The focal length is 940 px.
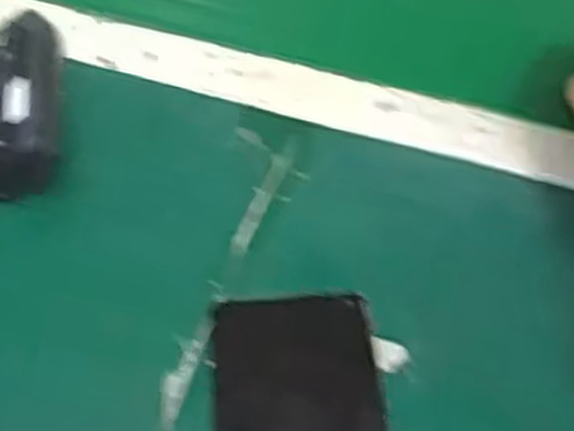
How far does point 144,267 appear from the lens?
47.4cm

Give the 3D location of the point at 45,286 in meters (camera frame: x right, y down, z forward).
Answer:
(-0.123, 0.036, 0.467)

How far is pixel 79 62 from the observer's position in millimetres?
529

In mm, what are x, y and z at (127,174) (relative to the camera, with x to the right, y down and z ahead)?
(-86, -22, 501)

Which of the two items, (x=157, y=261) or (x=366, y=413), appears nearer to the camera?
(x=366, y=413)

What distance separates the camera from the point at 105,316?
0.463 meters

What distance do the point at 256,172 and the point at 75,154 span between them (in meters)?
0.100

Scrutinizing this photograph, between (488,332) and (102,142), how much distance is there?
0.738ft

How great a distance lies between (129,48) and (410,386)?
0.823ft

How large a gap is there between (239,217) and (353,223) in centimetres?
5.8

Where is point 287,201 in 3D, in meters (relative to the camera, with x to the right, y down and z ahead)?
(0.000, -0.007, 0.487)

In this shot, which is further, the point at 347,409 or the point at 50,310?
the point at 50,310

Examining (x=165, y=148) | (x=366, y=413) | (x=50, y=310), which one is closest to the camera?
(x=366, y=413)

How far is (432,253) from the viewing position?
47.7 cm

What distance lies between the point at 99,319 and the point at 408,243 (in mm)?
160

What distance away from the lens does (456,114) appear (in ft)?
1.721

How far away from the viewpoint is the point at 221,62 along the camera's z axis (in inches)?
21.44

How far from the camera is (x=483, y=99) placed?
126.6 centimetres

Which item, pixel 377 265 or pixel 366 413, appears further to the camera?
pixel 377 265

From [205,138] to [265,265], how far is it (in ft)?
0.287

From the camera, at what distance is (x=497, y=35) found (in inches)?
47.89

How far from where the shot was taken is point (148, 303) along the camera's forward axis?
464 millimetres

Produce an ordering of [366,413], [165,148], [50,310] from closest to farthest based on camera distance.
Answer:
[366,413]
[50,310]
[165,148]
